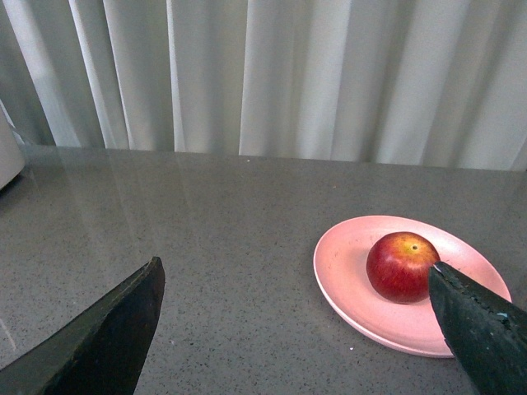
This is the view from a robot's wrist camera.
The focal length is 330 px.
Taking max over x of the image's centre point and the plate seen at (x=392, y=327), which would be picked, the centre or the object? The object
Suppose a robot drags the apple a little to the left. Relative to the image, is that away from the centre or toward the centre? Toward the centre
